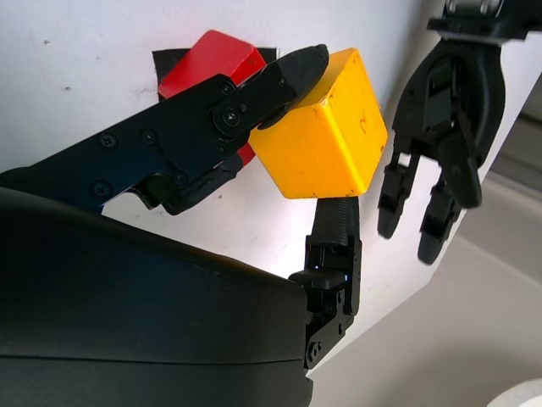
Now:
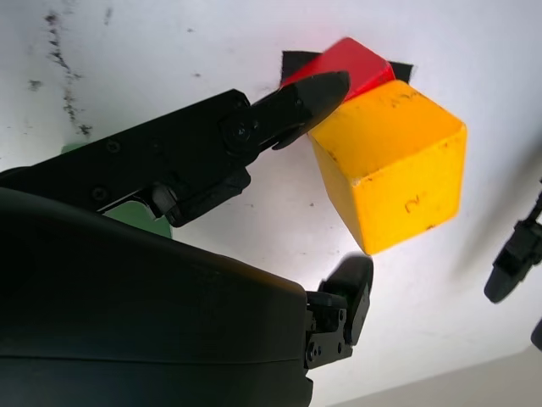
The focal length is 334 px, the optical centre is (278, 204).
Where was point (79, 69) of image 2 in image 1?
out of view
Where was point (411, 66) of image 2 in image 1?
[275, 49]
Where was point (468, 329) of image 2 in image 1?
[384, 275]
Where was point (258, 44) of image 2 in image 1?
[126, 47]
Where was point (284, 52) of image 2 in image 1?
[153, 53]
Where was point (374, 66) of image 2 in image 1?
[241, 50]
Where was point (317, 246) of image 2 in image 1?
[235, 235]
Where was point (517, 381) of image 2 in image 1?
[430, 306]
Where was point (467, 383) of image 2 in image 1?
[396, 323]
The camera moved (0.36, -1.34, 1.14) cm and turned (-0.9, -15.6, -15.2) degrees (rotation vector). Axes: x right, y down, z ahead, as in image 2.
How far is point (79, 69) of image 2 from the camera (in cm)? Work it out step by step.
Match in image 1: out of view, so can't triangulate
Depth ≈ 15.5 cm
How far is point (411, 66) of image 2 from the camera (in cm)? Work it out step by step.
Match in image 1: (275, 49)
Lens distortion: small
With the camera's turn undone = (275, 49) rotated by (0.9, 15.6, 15.2) degrees = (412, 52)
Shift in y = 52 - 66 = -14 px
Pixels from centre = 52 - 204 = -152 px
Depth = (focal length · move down - pixels from centre · move ahead) / shift = (334 · (-1.34) - (-152) · 1.14) / (-14) = (-447.56 - (-173.28)) / (-14) = -274.28 / (-14) = 19.6 cm
